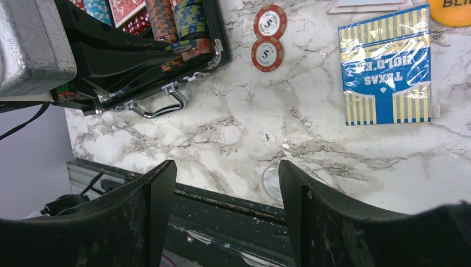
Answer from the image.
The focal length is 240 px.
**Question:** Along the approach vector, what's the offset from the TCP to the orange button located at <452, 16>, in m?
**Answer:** The orange button located at <452, 16>: 0.108 meters.

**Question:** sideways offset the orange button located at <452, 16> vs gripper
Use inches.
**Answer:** Approximately 6.8 inches to the right.

